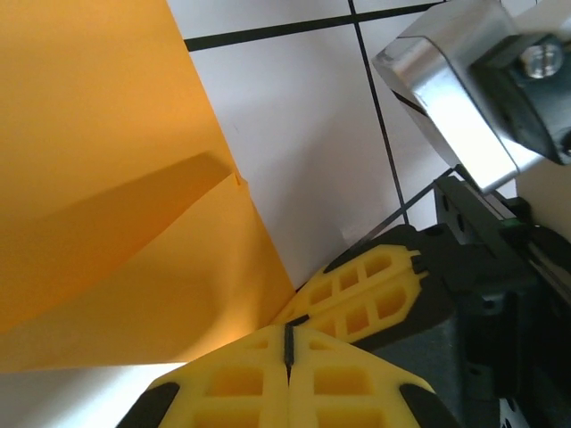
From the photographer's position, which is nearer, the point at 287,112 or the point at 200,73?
the point at 200,73

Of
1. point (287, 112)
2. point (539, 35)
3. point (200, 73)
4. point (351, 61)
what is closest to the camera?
point (539, 35)

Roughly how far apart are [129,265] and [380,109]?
142 millimetres

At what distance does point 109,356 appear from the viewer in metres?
0.100

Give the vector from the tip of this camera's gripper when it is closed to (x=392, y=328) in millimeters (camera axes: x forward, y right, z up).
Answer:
(2, 28, 4)

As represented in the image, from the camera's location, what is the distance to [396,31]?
190mm

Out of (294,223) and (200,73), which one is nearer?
(200,73)

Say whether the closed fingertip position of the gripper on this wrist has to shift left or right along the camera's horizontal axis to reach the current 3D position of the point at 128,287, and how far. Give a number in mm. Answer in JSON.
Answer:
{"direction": "left", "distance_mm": 47}

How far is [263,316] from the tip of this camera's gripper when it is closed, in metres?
0.040

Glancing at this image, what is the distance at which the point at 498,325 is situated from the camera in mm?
93

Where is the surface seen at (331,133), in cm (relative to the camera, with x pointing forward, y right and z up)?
(15.8, 2.1, 3.7)

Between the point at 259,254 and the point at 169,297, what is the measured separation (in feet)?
0.119

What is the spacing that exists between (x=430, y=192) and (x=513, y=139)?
13.8 centimetres

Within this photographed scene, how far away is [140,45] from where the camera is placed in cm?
10.5

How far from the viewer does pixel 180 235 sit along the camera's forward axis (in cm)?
11.4

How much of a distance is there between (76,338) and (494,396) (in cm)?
12.0

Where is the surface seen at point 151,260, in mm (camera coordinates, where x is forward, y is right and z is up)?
(108, -41, -14)

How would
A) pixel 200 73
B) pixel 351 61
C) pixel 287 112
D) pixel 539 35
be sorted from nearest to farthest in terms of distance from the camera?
pixel 539 35, pixel 200 73, pixel 287 112, pixel 351 61

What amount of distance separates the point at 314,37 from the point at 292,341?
12.7cm

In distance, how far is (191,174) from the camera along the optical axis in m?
0.116

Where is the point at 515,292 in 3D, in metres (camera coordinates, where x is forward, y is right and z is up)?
(0.089, 0.059, -0.019)

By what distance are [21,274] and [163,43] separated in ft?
0.253

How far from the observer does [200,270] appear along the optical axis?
4.64 inches

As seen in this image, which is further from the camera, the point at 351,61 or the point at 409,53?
the point at 351,61

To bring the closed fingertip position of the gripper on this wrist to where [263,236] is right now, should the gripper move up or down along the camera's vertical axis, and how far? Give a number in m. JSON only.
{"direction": "up", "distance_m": 0.026}

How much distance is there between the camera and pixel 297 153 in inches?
5.74

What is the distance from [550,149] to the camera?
7.3 cm
